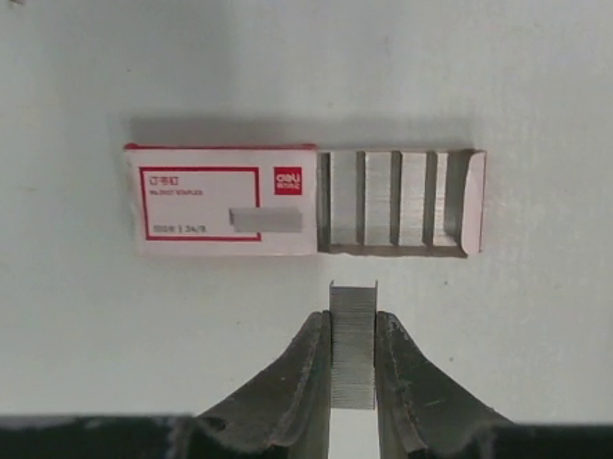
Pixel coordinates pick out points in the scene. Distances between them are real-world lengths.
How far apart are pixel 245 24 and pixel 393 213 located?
0.084m

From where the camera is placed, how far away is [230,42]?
197mm

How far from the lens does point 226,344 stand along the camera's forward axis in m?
0.217

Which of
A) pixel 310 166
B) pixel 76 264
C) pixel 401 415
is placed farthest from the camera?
pixel 76 264

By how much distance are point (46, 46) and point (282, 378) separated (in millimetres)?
163

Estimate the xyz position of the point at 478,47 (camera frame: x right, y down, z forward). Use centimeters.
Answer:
(6.1, -6.4, 19.0)

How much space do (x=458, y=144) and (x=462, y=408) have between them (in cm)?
13.4

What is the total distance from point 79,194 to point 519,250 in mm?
167

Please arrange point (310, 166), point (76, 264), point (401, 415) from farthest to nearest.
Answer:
point (76, 264), point (310, 166), point (401, 415)

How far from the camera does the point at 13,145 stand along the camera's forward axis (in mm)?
209

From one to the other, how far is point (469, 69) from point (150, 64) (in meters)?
0.113

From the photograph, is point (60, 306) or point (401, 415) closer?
point (401, 415)

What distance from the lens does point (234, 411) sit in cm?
8.3

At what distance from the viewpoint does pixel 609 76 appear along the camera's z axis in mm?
188

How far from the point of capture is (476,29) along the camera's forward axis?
189mm

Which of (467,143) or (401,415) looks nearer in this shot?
(401,415)

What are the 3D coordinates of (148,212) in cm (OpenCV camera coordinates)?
(-5.5, -0.6, 19.7)

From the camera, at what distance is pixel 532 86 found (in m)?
0.191

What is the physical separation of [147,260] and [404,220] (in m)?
0.099

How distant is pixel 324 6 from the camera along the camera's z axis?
0.192 meters

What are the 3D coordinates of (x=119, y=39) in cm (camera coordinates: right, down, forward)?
(-6.5, -6.6, 20.0)

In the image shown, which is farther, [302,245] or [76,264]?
[76,264]

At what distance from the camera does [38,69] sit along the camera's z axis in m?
0.204
